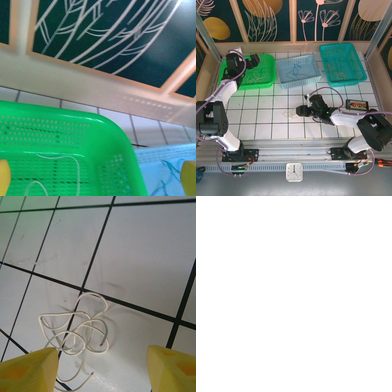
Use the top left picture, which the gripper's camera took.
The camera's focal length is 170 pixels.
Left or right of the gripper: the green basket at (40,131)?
left
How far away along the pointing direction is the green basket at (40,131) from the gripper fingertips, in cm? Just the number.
17.4
